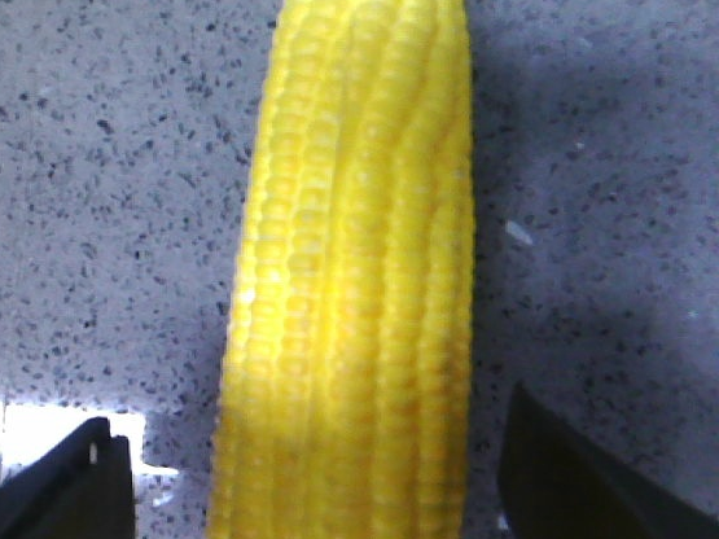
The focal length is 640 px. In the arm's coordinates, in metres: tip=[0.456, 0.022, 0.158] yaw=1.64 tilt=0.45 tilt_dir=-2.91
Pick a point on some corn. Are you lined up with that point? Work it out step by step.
Corn: at (340, 478)
Where the gripper would land: (316, 458)
Offset right in the picture ≈ 0.005 m
Offset up in the picture ≈ -0.002 m
Picture right, in the arm's axes = (cos(yaw), sin(yaw)) = (cos(1.64), sin(1.64)) = (-0.069, 0.998)
Picture up, in the arm's axes = (-sin(yaw), cos(yaw)) = (-0.998, -0.069)
Move = offset right × picture right + offset up × picture up = 0.005 × (-0.069, 0.998) + (-0.002) × (-0.998, -0.069) = (0.002, 0.005) m
Target = tip + move = (0.456, 0.022) + (0.002, 0.005) = (0.458, 0.027) m
Distance to move = √(0.002² + 0.005²) = 0.005 m
Lined up (within 0.02 m)? 0.005 < 0.02, so yes
